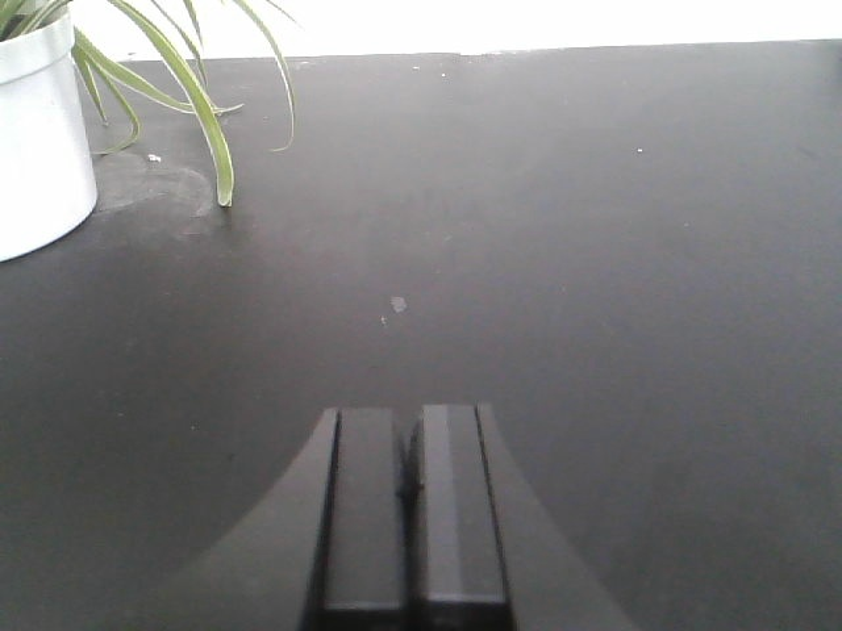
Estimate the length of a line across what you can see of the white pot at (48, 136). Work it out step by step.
True span ≈ 13.4 cm
Edge pixels: (48, 25), (48, 242)
Span in the image = 242 - 25 = 217 px
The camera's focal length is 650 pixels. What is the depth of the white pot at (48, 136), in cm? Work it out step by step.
Distance = focal length * true span / span in the image = 650 * 13.4 / 217 = 40.1 cm
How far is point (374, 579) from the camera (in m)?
0.08
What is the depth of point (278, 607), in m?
0.07
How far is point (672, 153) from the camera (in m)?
0.52
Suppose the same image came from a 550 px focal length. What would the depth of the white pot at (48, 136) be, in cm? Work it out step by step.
Distance = focal length * true span / span in the image = 550 * 13.4 / 217 = 34.0 cm
